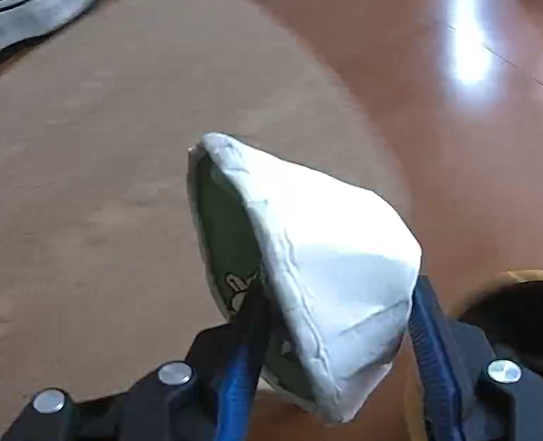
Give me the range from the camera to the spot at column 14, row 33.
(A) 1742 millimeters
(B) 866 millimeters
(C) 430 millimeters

B

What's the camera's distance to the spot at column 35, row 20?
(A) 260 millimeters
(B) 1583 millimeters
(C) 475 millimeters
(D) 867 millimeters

D

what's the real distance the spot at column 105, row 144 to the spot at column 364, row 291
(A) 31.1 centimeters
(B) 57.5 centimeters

A

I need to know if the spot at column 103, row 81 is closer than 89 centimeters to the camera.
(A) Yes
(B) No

A

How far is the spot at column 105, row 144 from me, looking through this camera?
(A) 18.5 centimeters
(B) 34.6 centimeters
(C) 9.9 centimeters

B

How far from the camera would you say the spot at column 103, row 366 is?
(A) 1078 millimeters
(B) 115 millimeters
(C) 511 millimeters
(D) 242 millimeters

D

